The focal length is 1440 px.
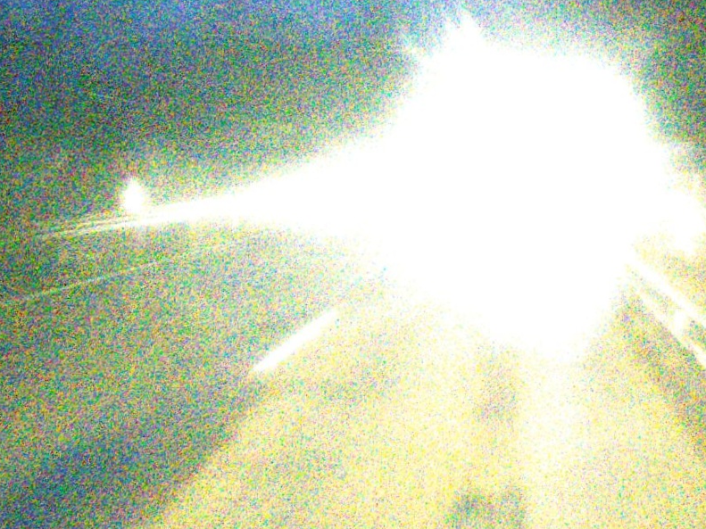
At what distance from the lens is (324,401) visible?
979 centimetres

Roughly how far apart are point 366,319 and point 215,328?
149 centimetres

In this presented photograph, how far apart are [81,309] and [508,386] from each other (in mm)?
6712

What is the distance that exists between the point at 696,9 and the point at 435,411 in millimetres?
37860

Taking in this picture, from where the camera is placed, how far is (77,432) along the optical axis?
8745mm

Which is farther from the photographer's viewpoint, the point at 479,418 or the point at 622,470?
the point at 479,418

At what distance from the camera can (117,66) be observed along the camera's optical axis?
77.4m

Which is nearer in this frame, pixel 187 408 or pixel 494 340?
pixel 187 408

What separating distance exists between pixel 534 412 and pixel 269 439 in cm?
184

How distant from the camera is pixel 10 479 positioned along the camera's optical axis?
296 inches

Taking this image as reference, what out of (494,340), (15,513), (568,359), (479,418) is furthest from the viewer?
(494,340)

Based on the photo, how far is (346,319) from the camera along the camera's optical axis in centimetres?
1462

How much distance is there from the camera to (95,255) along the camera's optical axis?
901 inches

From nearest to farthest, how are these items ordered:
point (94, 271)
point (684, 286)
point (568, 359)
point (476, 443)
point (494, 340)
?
1. point (476, 443)
2. point (568, 359)
3. point (494, 340)
4. point (684, 286)
5. point (94, 271)

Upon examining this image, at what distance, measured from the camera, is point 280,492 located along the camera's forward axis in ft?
23.3

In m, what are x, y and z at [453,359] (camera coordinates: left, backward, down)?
(-0.82, -11.85, 0.74)

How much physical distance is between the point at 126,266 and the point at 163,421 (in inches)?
505

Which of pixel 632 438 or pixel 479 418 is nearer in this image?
pixel 632 438

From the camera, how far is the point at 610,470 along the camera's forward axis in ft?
24.8

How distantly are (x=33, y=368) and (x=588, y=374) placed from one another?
13.9 ft

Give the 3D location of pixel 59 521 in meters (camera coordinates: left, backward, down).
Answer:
(1.23, -6.43, 1.04)

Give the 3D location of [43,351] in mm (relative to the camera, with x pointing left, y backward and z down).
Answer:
(2571, -12605, 677)

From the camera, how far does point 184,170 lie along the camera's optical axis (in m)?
25.1
